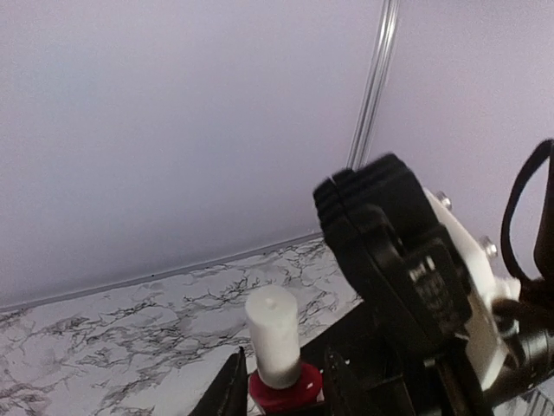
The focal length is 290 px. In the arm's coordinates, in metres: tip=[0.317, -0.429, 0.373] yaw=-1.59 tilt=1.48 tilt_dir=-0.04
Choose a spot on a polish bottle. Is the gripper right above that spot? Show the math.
Polish bottle: at (286, 383)
Going straight down, the gripper lands at: (285, 366)
Gap right in the image ≈ 0.002 m
Gap up in the image ≈ -0.001 m
Image right, in the arm's axes = (cos(yaw), sin(yaw)) = (cos(-1.59), sin(-1.59)) = (-0.019, -1.000)
Image up, in the arm's axes = (-sin(yaw), cos(yaw)) = (1.000, -0.019)
Move = gap right * image right + gap up * image up = 0.002 * (-0.019, -1.000) + (-0.001) * (1.000, -0.019) = (-0.001, -0.002) m
Goal = tip + move = (0.317, -0.429) + (-0.001, -0.002) = (0.316, -0.431) m
Length of the move = sqrt((-0.001)^2 + (-0.002)^2) = 0.002 m
Lined up (within 0.02 m)? 0.002 < 0.02, so yes
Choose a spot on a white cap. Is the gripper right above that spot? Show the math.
White cap: at (272, 307)
Going straight down, the gripper lands at: (285, 366)
Gap right in the image ≈ -0.009 m
Gap up in the image ≈ 0.003 m
Image right, in the arm's axes = (cos(yaw), sin(yaw)) = (cos(-1.59), sin(-1.59)) = (-0.019, -1.000)
Image up, in the arm's axes = (-sin(yaw), cos(yaw)) = (1.000, -0.019)
Move = gap right * image right + gap up * image up = -0.009 * (-0.019, -1.000) + 0.003 * (1.000, -0.019) = (0.003, 0.009) m
Goal = tip + move = (0.317, -0.429) + (0.003, 0.009) = (0.320, -0.420) m
Length of the move = sqrt(0.003^2 + 0.009^2) = 0.009 m
Lined up (within 0.02 m)? 0.009 < 0.02, so yes
